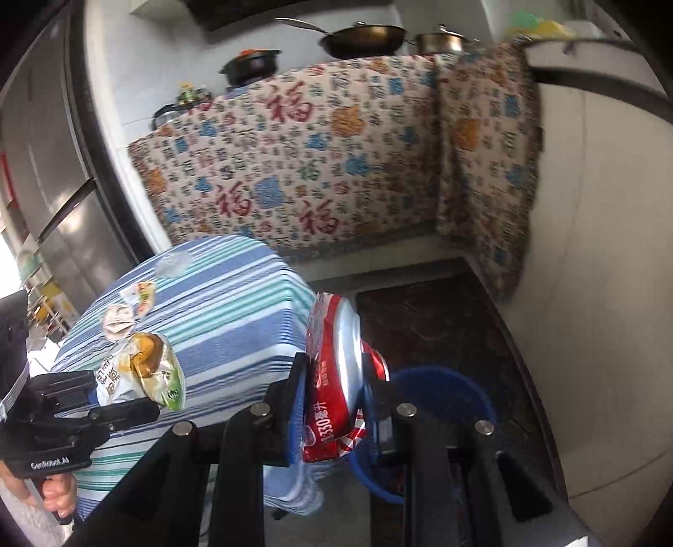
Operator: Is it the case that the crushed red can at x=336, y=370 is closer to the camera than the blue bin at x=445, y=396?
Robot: Yes.
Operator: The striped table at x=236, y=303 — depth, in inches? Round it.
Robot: Close to 14 in.
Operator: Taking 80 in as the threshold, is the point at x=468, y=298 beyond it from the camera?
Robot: No.
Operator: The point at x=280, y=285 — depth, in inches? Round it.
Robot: About 15 in.
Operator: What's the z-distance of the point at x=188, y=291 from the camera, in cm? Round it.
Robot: 41 cm from the camera.
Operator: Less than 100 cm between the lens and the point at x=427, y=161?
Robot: Yes.
